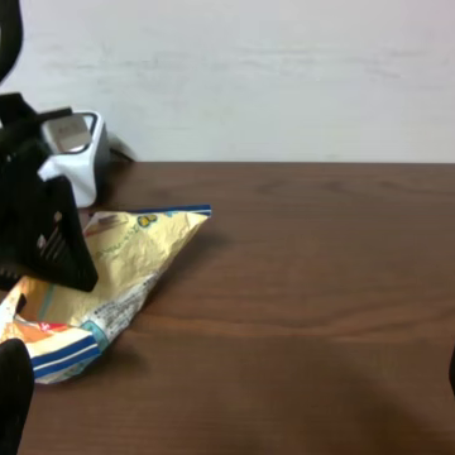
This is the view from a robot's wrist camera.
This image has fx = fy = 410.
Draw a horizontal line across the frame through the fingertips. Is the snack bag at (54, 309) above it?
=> Yes.
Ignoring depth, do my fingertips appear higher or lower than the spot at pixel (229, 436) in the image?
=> In the image, the fingertips appear higher than the spot at pixel (229, 436).
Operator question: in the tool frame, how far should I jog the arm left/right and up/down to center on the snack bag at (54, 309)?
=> It's 5.1 inches left and 4.1 inches down.
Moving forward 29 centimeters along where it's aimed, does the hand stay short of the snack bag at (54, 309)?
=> no
